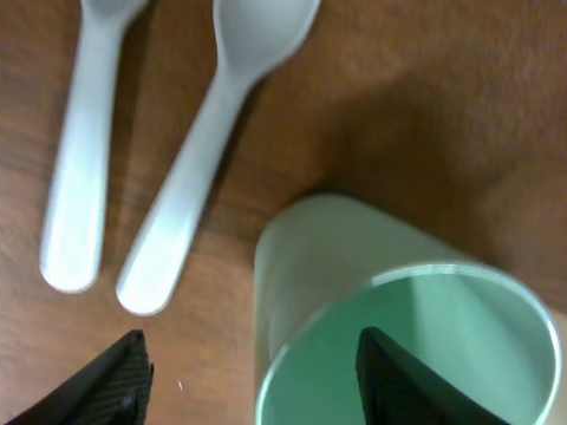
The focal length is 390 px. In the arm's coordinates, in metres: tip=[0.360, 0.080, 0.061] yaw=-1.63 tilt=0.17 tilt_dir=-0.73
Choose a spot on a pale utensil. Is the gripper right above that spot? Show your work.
Pale utensil: pixel (262, 27)
Spot straight below the gripper: (254, 349)
Error right in the picture ~ 0.008 m
Error up in the picture ~ 0.082 m
Picture right, in the arm's axes = (cos(yaw), sin(yaw)) = (cos(-1.63), sin(-1.63)) = (-0.059, -0.998)
Picture up, in the arm's axes = (-sin(yaw), cos(yaw)) = (0.998, -0.059)
Move = error right * picture right + error up * picture up = 0.008 * (-0.059, -0.998) + 0.082 * (0.998, -0.059) = (0.081, -0.013) m
Goal = tip + move = (0.360, 0.080) + (0.081, -0.013) = (0.441, 0.067) m
Length of the move = sqrt(0.081**2 + (-0.013)**2) = 0.082 m
Lined up (within 0.02 m)? 0.082 >= 0.02, so no
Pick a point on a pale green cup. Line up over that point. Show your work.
Pale green cup: pixel (354, 272)
Spot straight below the gripper: (254, 349)
Error right in the picture ~ 0.022 m
Error up in the picture ~ 0.023 m
Picture right, in the arm's axes = (cos(yaw), sin(yaw)) = (cos(-1.63), sin(-1.63)) = (-0.059, -0.998)
Picture up, in the arm's axes = (-sin(yaw), cos(yaw)) = (0.998, -0.059)
Move = error right * picture right + error up * picture up = 0.022 * (-0.059, -0.998) + 0.023 * (0.998, -0.059) = (0.022, -0.023) m
Goal = tip + move = (0.360, 0.080) + (0.022, -0.023) = (0.382, 0.057) m
Length of the move = sqrt(0.022**2 + (-0.023)**2) = 0.032 m
Lined up before moving (within 0.02 m)? 0.032 >= 0.02, so no
